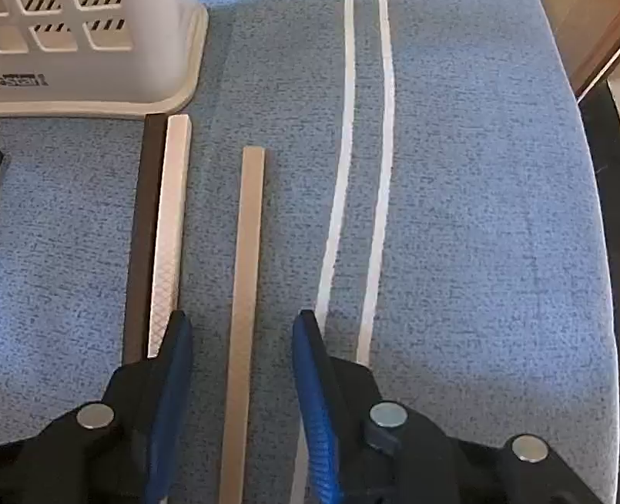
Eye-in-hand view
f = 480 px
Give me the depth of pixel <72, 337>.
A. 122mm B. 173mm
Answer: A
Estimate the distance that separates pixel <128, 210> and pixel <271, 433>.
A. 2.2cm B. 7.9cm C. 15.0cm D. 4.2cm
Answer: B
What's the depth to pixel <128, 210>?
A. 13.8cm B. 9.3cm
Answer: A
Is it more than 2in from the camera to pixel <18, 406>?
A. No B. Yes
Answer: B
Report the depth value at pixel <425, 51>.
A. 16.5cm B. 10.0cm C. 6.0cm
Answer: A
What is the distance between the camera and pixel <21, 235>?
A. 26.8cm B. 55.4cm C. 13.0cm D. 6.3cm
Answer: C
